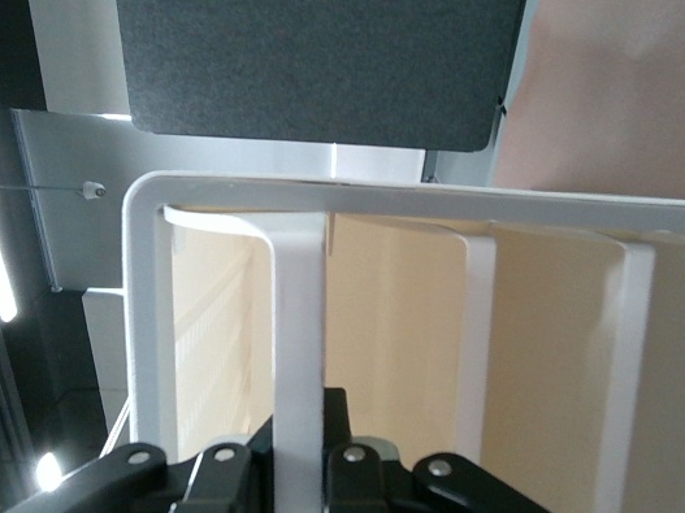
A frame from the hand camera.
Depth estimate for pixel (421, 285), please. -> 0.229 m
Determine whether pixel (494, 242) is positioned farther from the camera than pixel (209, 339). Return a boolean. -> false
Compare the depth of pixel (333, 422) and pixel (608, 130); which is closer to the camera? -> pixel (333, 422)
Which object, pixel (268, 330) or pixel (625, 242), has more distance to the camera? -> pixel (268, 330)
Pixel (268, 330) to pixel (421, 285), how far? -> 0.097 m
What is the direct line distance between pixel (209, 339) and pixel (608, 130)? -> 0.342 m
